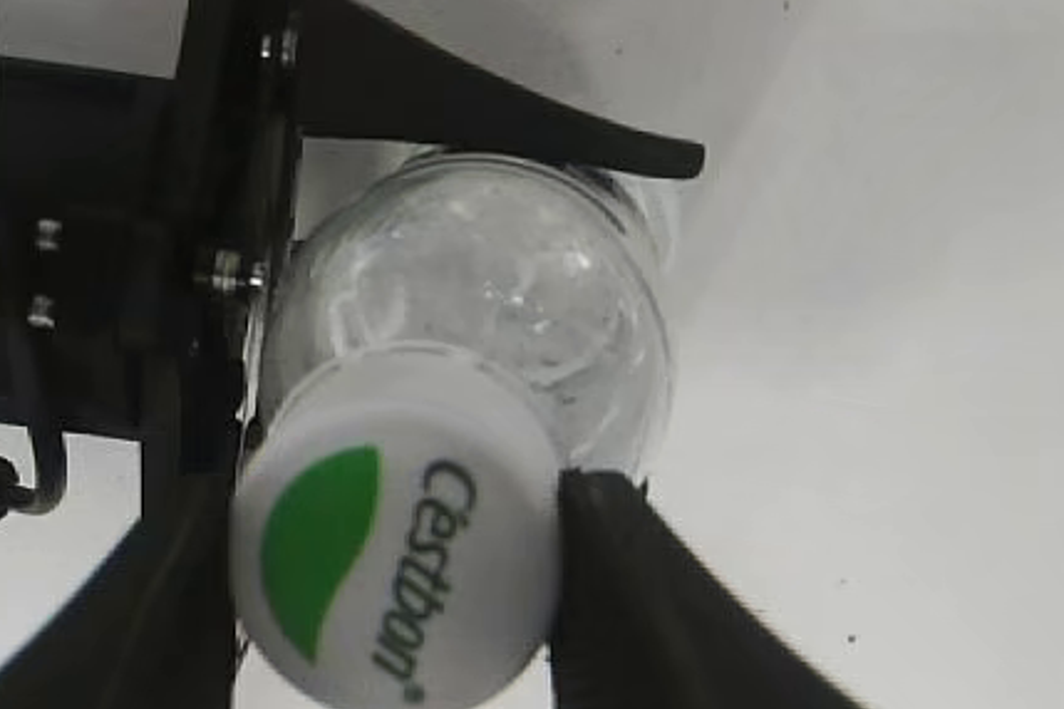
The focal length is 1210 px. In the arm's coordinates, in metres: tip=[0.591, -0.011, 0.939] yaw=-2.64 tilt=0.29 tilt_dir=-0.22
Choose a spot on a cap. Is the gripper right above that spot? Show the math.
Cap: at (398, 566)
Going straight down, the gripper lands at: (398, 566)
Error right in the image ≈ 0.002 m
Error up in the image ≈ 0.004 m
Image right, in the arm's axes = (cos(yaw), sin(yaw)) = (cos(-2.64), sin(-2.64)) = (-0.877, -0.481)
Image up, in the arm's axes = (-sin(yaw), cos(yaw)) = (0.481, -0.877)
Move = error right × image right + error up × image up = 0.002 × (-0.877, -0.481) + 0.004 × (0.481, -0.877) = (0.000, -0.004) m
New position = tip + move = (0.591, -0.011) + (0.000, -0.004) = (0.591, -0.015) m
Distance to move = √(0.000² + (-0.004)²) = 0.004 m
Lined up (within 0.02 m)? 0.004 < 0.02, so yes
